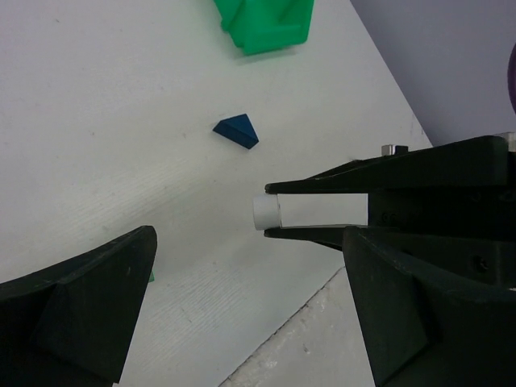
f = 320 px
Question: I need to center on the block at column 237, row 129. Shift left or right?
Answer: Going by the photo, left.

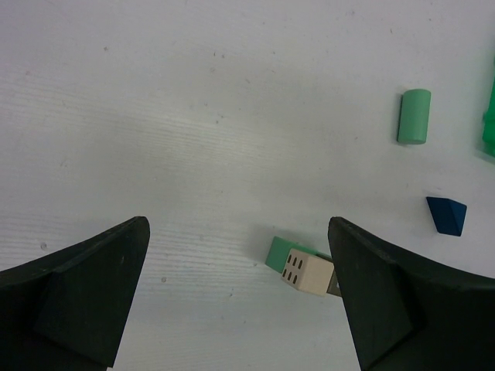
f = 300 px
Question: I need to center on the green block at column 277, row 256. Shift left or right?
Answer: Going by the photo, right.

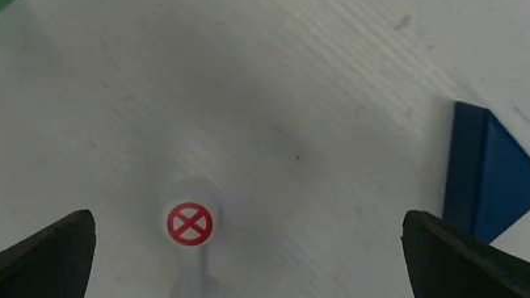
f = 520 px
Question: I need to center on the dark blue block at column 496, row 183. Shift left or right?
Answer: Going by the photo, right.

